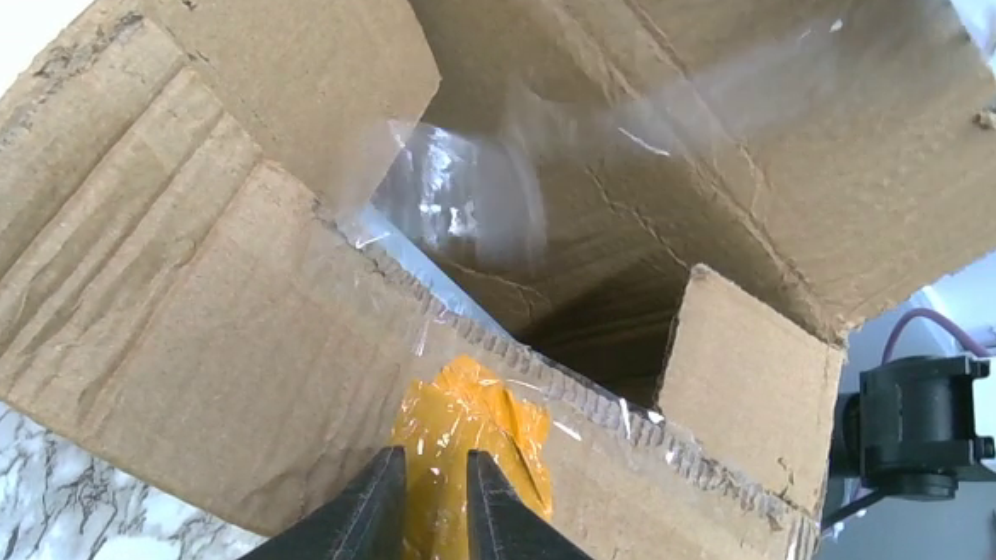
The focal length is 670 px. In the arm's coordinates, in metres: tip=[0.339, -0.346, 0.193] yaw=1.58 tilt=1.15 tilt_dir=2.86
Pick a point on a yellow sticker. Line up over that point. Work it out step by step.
Yellow sticker: pixel (460, 414)
Where the gripper would land: (428, 465)
Error right in the picture ≈ 0.009 m
Error up in the picture ≈ 0.013 m
Picture right, in the arm's axes = (cos(yaw), sin(yaw)) = (cos(1.58), sin(1.58)) = (-0.009, 1.000)
Picture up, in the arm's axes = (-sin(yaw), cos(yaw)) = (-1.000, -0.009)
Move = error right * picture right + error up * picture up = 0.009 * (-0.009, 1.000) + 0.013 * (-1.000, -0.009) = (-0.013, 0.009) m
Goal = tip + move = (0.339, -0.346) + (-0.013, 0.009) = (0.326, -0.337) m
Distance to move = sqrt((-0.013)^2 + 0.009^2) = 0.016 m
Lined up already (within 0.02 m)? 0.016 < 0.02, so yes
